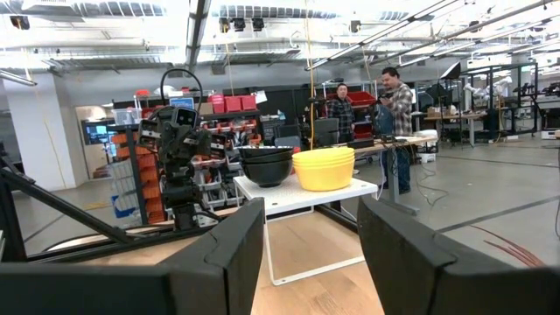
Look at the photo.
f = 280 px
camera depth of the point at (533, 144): 518 cm
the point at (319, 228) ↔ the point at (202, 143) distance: 35 cm
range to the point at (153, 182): 264 cm
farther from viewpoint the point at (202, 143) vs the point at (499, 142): The point at (499, 142)
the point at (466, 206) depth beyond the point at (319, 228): 221 cm
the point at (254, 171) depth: 57 cm
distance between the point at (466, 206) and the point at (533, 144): 361 cm
